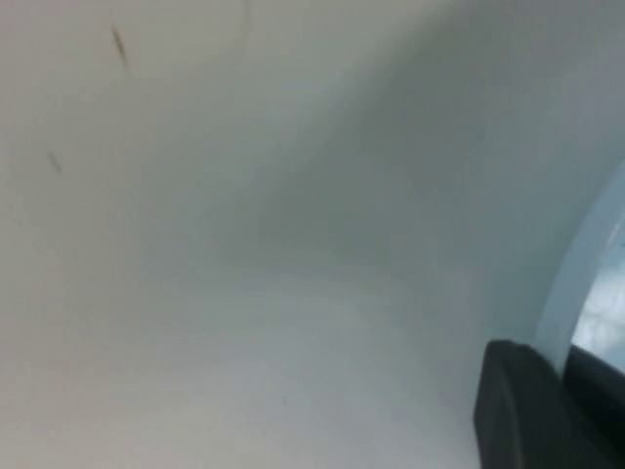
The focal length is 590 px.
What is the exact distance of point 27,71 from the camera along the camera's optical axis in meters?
0.106

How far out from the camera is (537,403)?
0.289ft

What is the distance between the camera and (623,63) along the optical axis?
0.115 meters

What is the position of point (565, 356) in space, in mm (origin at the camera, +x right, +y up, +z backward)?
(46, -20, -106)

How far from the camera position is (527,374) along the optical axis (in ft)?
0.319

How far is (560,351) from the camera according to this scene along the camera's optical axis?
10.8cm

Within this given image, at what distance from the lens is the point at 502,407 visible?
0.100m

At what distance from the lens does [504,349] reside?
4.29 inches

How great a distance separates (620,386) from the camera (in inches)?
3.72

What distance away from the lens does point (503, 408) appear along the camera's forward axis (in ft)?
0.326

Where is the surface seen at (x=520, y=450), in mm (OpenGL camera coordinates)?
(28, -27, -78)

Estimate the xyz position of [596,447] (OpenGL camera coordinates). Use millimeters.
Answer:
(37, -26, -77)
